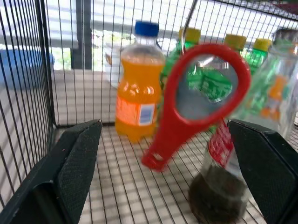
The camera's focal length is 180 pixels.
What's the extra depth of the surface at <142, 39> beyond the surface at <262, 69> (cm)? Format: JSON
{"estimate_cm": 9.6}
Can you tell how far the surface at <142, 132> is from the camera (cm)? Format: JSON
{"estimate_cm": 27.6}
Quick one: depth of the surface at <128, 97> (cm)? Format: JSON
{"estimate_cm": 25.6}
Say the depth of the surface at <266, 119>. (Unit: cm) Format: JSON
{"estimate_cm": 13.7}
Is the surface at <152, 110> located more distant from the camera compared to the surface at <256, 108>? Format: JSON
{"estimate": true}
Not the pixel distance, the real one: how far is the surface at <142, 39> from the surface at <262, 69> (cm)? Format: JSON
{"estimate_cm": 14.7}
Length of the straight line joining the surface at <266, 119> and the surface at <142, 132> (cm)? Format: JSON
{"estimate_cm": 17.1}
